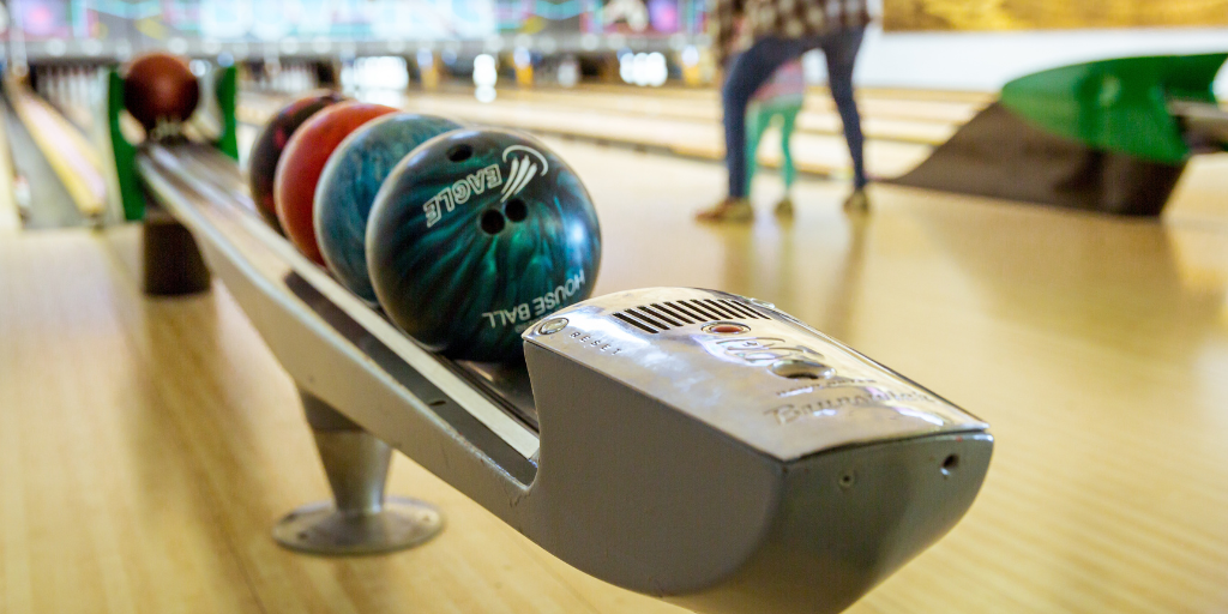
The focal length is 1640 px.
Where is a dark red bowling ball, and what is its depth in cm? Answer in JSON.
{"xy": [312, 166], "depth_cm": 206.6}
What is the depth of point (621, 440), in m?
1.341
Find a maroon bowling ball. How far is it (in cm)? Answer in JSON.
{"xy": [276, 146], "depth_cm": 231.5}
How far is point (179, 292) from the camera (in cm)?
320.8
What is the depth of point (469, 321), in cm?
170.2
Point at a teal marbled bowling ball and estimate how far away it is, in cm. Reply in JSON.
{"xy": [480, 242], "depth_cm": 169.3}
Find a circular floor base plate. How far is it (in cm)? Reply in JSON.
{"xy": [359, 528], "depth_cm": 191.9}
